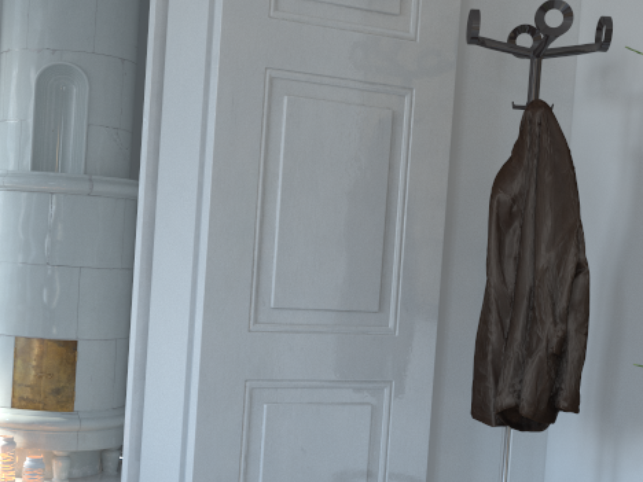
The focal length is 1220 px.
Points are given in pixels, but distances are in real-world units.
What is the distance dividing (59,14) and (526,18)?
100 inches

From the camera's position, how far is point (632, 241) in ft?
10.6

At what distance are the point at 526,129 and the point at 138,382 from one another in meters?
1.12

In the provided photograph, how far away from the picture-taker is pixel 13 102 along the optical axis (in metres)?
5.27

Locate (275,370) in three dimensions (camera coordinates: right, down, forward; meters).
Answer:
(-0.11, 0.30, 2.84)

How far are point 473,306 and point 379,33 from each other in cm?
77

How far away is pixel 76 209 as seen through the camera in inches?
204

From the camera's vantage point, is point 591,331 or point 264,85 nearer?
point 264,85

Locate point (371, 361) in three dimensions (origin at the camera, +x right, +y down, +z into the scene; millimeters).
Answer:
(121, 295, 2987)

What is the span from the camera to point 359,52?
294 cm

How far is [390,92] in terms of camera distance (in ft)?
9.84

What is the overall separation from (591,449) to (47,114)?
299 cm

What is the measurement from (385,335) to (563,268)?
487 mm

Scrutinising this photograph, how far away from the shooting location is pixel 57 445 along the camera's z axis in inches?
202

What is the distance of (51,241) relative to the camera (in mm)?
5149

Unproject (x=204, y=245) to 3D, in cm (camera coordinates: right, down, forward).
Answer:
(-27, 1, 275)

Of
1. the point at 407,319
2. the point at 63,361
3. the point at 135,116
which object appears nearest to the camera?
the point at 407,319

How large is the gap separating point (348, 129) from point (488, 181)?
1.71 feet

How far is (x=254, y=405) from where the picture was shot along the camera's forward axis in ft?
9.26

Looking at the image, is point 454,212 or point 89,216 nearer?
point 454,212

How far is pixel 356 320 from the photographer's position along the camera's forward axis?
9.74ft

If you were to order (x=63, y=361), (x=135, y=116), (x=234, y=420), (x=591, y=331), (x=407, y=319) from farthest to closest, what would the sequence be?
1. (x=135, y=116)
2. (x=63, y=361)
3. (x=591, y=331)
4. (x=407, y=319)
5. (x=234, y=420)

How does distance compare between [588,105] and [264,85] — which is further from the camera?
[588,105]
